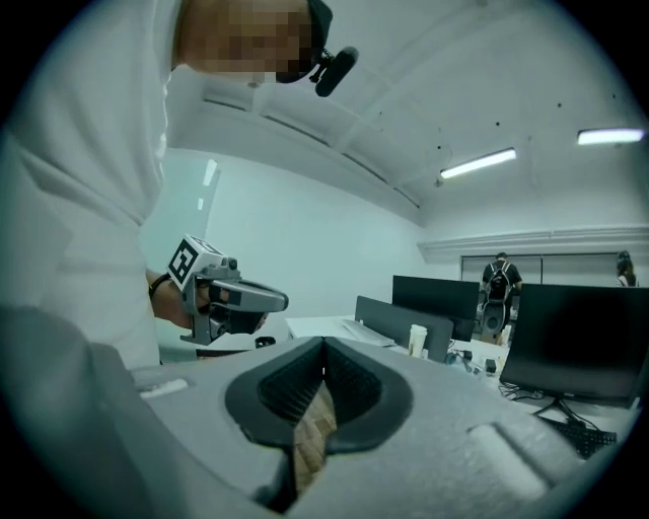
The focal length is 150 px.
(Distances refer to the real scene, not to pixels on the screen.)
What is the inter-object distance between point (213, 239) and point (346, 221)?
1878 millimetres

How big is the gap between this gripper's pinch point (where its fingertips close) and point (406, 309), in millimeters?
997

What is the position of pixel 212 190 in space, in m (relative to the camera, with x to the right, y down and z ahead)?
(-1.339, -0.833, 1.484)

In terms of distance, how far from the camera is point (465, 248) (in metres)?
2.620

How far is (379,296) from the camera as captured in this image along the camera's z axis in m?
2.668

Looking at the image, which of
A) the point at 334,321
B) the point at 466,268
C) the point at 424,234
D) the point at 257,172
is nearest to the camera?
the point at 334,321

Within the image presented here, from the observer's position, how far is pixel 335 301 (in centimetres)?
221.9

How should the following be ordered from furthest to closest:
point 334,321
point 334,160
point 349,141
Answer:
point 334,160 > point 349,141 > point 334,321

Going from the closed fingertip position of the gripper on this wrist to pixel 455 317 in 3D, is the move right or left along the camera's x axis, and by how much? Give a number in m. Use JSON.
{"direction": "right", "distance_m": 0.817}

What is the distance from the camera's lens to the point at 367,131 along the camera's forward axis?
2096mm

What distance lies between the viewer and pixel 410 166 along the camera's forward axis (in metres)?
2.672

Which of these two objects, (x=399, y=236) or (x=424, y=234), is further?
(x=424, y=234)

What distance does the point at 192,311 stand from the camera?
6.87 inches

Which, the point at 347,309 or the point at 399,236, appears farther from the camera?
the point at 399,236

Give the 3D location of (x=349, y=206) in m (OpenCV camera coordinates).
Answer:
(0.399, -0.902, 2.467)

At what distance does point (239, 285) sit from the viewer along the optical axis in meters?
0.207

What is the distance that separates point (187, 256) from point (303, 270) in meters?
1.843

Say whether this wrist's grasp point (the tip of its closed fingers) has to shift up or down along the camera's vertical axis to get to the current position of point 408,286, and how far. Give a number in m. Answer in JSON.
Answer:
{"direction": "down", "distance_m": 0.145}

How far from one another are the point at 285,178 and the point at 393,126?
1.923 metres

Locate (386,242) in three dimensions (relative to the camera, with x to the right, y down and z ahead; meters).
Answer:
(1.186, -0.336, 2.834)

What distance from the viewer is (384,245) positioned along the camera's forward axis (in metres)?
2.795

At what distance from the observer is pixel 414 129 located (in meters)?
1.788

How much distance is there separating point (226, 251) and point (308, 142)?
216.1cm

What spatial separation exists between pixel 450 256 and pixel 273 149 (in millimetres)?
4162

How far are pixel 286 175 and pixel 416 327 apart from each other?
225.6 cm

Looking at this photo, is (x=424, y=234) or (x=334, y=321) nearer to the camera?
(x=334, y=321)

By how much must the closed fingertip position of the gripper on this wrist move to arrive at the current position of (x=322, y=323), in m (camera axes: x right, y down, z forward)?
(-0.014, 0.490, 1.142)
